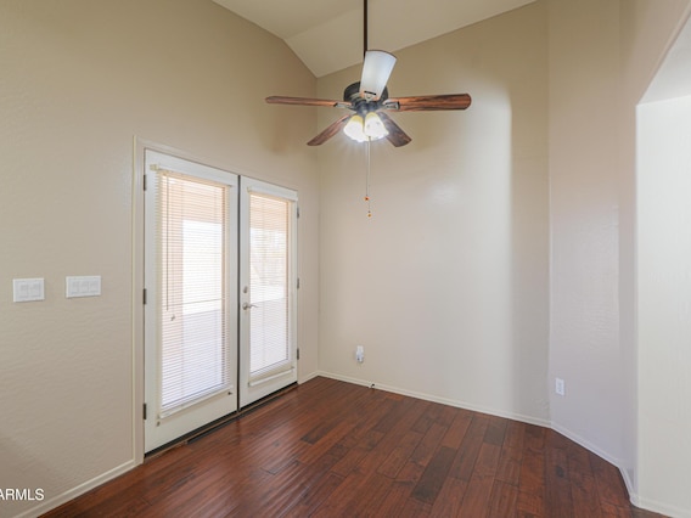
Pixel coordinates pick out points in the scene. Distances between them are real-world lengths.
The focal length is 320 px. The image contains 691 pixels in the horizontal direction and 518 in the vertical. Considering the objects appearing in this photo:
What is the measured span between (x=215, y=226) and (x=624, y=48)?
3.18 meters

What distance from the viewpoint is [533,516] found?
5.78 feet

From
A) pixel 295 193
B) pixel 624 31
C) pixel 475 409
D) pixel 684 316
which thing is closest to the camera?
pixel 684 316

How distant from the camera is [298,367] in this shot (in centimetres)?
359

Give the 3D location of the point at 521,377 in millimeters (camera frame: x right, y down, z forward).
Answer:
(1512, 1019, 2754)

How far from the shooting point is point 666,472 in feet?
5.80

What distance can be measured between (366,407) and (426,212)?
1.97 meters

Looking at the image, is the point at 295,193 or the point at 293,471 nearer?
the point at 293,471

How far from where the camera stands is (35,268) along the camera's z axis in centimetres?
177

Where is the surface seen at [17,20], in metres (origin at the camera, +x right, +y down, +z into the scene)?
(-1.74, -1.27, 1.71)

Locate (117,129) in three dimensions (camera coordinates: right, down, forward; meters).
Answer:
(-1.48, -0.84, 2.10)

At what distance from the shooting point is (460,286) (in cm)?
301

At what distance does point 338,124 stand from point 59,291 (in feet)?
6.77

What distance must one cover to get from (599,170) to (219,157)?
292 centimetres

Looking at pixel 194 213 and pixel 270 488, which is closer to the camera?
pixel 270 488

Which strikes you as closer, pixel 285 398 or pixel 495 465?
pixel 495 465

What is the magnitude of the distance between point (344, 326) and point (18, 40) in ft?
10.7

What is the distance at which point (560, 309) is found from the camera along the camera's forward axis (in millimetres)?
2546

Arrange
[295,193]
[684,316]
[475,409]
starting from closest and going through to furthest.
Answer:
[684,316] < [475,409] < [295,193]

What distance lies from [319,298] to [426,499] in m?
2.34

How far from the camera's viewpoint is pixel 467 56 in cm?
298

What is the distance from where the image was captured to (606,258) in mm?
2276

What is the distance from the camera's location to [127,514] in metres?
1.77
